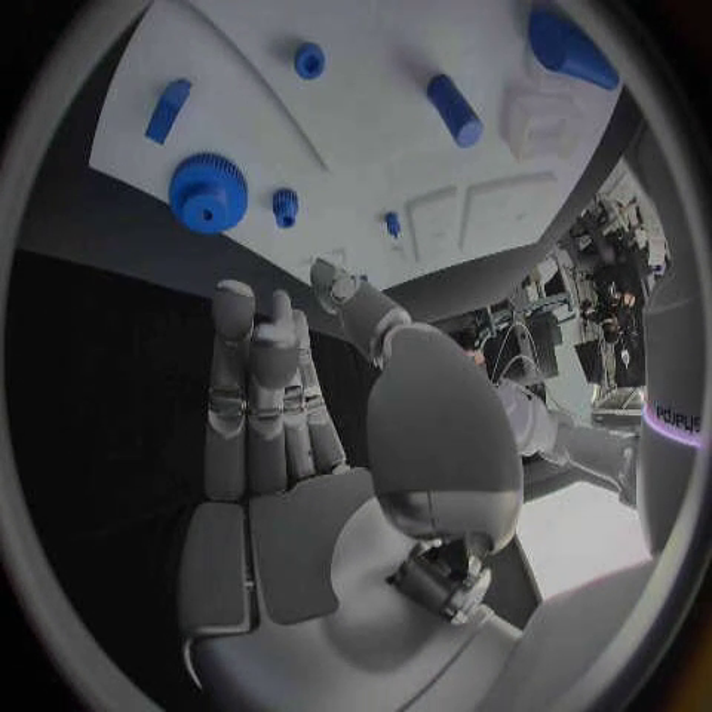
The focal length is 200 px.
[INFO] estimated depth of the blue gear at column 208, row 192: 9 cm.
[INFO] sensor-to-point column 330, row 380 distance: 120 cm.
[INFO] range to point column 327, row 149: 11 cm.
[INFO] point column 200, row 175 distance from lens: 9 cm.
[INFO] depth reading for point column 392, row 187: 15 cm.
[INFO] deeper of point column 239, row 165 and point column 346, row 436: Point column 346, row 436.
[INFO] 3D distance between point column 200, row 175 and the blue gear at column 208, row 192: 1 cm.
